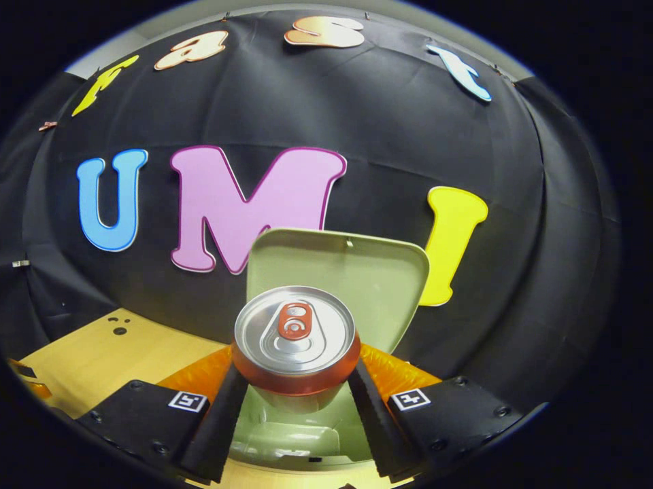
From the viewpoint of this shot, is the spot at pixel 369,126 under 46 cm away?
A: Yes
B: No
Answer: A
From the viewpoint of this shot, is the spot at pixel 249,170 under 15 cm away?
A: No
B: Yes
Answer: A
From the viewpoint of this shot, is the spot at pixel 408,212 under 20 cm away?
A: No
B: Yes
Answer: A
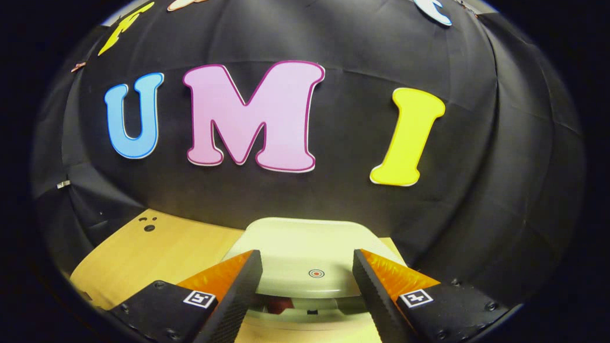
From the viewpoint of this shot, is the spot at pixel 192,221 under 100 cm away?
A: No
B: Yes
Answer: B
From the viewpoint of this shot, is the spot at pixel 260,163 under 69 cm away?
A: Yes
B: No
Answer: A
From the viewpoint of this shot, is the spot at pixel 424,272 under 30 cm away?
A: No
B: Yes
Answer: A
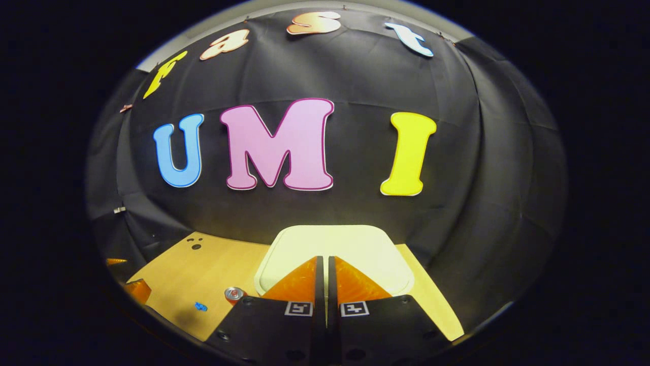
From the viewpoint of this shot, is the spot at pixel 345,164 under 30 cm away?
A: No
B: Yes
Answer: A
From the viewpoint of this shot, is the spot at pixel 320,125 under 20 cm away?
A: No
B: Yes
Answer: A
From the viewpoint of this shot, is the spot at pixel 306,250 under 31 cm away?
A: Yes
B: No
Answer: A
